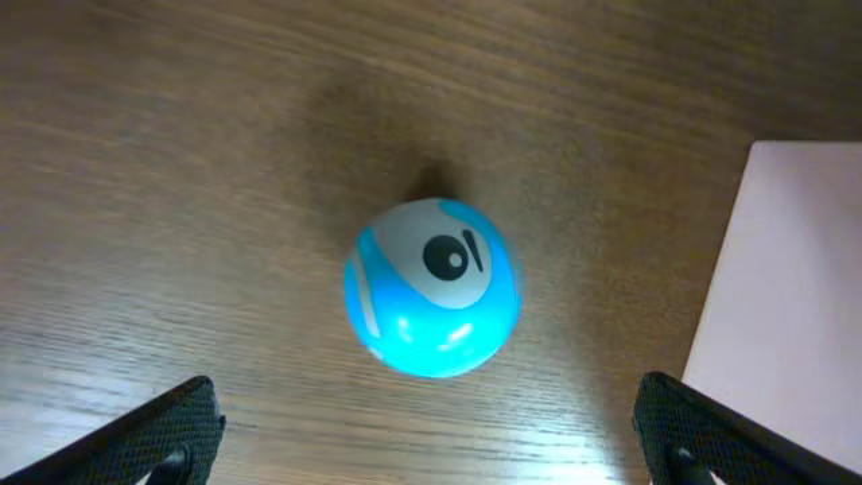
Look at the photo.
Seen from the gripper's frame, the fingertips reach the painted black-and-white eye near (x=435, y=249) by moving 0.2 cm right, 1.5 cm up and 4.1 cm forward.
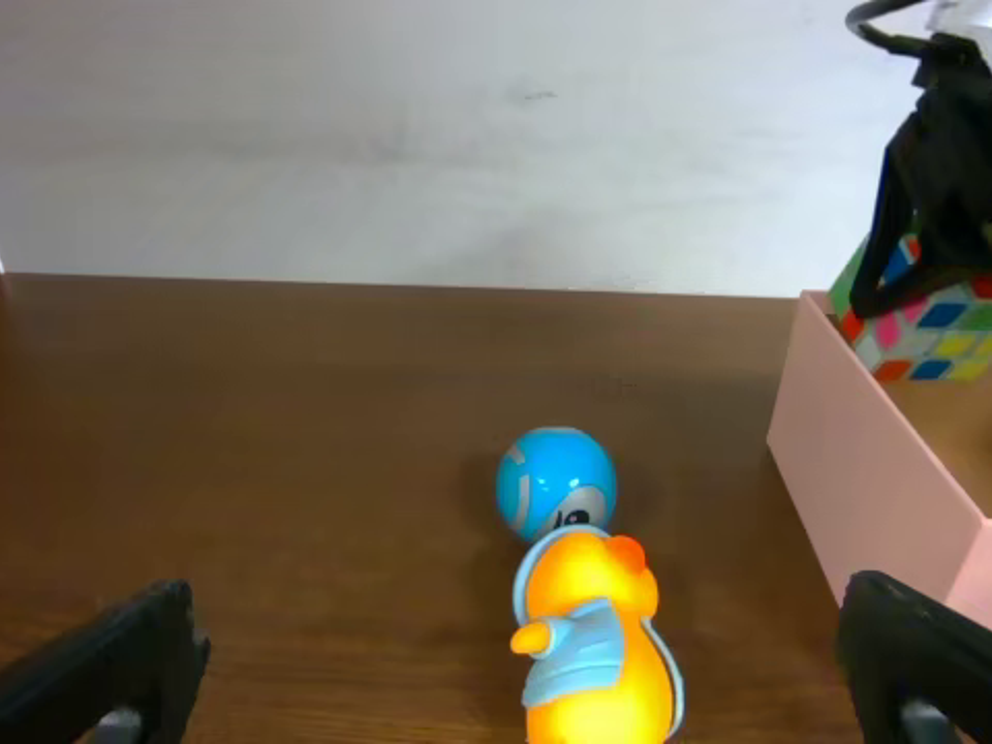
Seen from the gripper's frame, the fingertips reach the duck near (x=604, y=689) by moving 2.7 cm right, 12.0 cm down and 8.3 cm forward.
